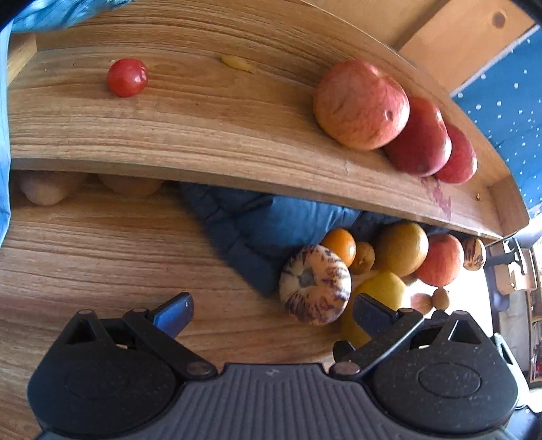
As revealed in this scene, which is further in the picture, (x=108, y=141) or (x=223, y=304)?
(x=223, y=304)

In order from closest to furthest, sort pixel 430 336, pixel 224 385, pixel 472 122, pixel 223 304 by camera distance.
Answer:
pixel 224 385
pixel 430 336
pixel 223 304
pixel 472 122

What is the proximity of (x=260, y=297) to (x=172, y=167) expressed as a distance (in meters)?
0.109

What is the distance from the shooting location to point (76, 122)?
9.4cm

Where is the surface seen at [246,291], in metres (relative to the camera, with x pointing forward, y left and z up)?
(0.174, 0.018, -0.040)

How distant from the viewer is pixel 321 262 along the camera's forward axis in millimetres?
156

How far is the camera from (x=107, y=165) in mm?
101

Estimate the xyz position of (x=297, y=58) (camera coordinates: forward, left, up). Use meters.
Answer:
(0.154, -0.019, 0.133)

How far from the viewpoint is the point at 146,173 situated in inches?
4.44

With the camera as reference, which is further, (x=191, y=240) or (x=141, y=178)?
(x=191, y=240)

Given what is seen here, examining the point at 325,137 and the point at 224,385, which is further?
the point at 325,137

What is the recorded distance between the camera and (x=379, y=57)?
0.150 metres

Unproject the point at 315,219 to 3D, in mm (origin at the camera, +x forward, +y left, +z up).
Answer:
(163, -29, 10)

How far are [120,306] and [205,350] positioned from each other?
0.203 ft

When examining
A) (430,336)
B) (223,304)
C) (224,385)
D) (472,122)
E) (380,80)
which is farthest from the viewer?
(472,122)

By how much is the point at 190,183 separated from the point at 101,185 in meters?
0.076

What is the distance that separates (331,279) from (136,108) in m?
0.153

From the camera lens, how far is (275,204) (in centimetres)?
14.8

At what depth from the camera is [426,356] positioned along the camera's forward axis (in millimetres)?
56

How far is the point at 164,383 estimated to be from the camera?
0.049m

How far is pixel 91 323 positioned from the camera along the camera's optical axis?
2.77 inches

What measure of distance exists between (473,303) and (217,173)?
1.455 ft

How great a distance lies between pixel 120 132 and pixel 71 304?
0.110 meters
